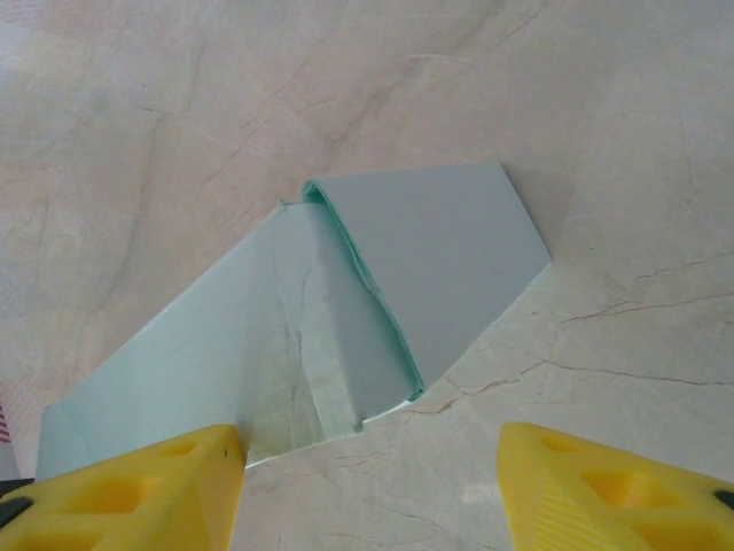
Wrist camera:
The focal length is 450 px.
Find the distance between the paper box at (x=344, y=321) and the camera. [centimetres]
Around 8.1 centimetres.
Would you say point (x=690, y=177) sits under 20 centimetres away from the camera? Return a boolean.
true
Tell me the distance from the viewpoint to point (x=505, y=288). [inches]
That's 4.8 inches.
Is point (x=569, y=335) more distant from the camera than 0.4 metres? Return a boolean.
false
